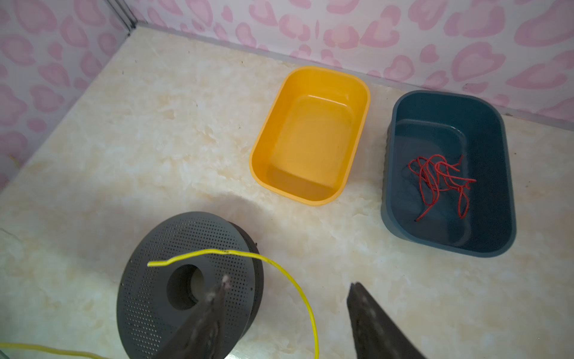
In camera coordinates, the spot at pixel column 461, row 331 has a depth of 29 centimetres.
Between the spot at pixel column 181, row 46 and the spot at pixel column 336, row 50, the lens is nearest to the spot at pixel column 336, row 50.
Checking the spot at pixel column 409, row 26 against the spot at pixel column 521, row 305, the farther from the camera turns out to be the spot at pixel column 409, row 26.
From the viewpoint of this photo, the spot at pixel column 504, row 212 is 28 centimetres away.
The estimated distance from the spot at pixel column 336, row 50 to the spot at pixel column 521, row 305 is 53 centimetres.
